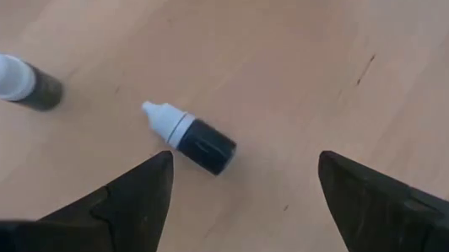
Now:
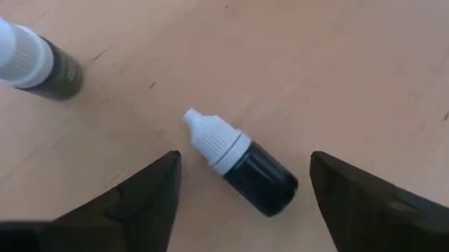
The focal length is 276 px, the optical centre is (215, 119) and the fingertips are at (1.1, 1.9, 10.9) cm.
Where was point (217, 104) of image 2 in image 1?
[169, 96]
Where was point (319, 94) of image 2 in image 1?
[250, 77]
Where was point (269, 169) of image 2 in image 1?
[211, 138]
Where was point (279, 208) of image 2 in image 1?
[223, 168]
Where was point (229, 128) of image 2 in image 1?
[176, 111]
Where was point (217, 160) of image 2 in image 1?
[169, 136]
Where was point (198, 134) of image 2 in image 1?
[153, 120]
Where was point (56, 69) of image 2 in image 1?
[38, 85]
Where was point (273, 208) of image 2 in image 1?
[219, 168]
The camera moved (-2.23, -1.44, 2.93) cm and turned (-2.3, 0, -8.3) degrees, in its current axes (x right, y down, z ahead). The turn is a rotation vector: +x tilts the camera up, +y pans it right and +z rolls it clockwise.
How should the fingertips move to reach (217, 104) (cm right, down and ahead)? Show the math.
Same point in image 1: (169, 96)
Lens distortion: small
Corrected for the turn = (169, 96) rotated by (2.3, 0, 8.3) degrees = (173, 78)
Parallax in x = 173 − 217 = -44 px
Pixels from centre = 173 − 215 = -42 px
Depth = (focal length × move right − pixels from centre × move ahead) / parallax = (276 × (-2.23) − (-42) × 2.93) / (-44) = (-615.48 − (-123.06)) / (-44) = -492.42 / (-44) = 11.2 cm
Right of the camera = (x − centre x) × depth / focal length = (217 − 215) × 11.2 / 276 = 0.1 cm
Down from the camera = (y − centre y) × depth / focal length = (104 − 119) × 11.2 / 276 = -0.6 cm
Offset = (right, down, depth) − fingertips = (0.1, -0.6, 11.2) − (1.1, 1.9, 10.9) = (-1.0, -2.5, 0.3) cm
Between the fingers? no
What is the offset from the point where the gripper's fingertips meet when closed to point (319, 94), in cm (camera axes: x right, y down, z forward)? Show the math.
Same point in image 1: (250, 77)
Lens distortion: small
Corrected for the turn = (250, 77) rotated by (2.3, 0, 8.3) degrees = (257, 71)
Parallax in x = 257 − 319 = -62 px
Pixels from centre = 257 − 215 = 42 px
Depth = (focal length × move right − pixels from centre × move ahead) / parallax = (276 × (-2.23) − 42 × 2.93) / (-62) = (-615.48 − 123.06) / (-62) = -738.54 / (-62) = 11.9 cm
Right of the camera = (x − centre x) × depth / focal length = (319 − 215) × 11.9 / 276 = 4.5 cm
Down from the camera = (y − centre y) × depth / focal length = (94 − 119) × 11.9 / 276 = -1.1 cm
Offset = (right, down, depth) − fingertips = (4.5, -1.1, 11.9) − (1.1, 1.9, 10.9) = (3.4, -3.0, 1.0) cm
Between the fingers? no
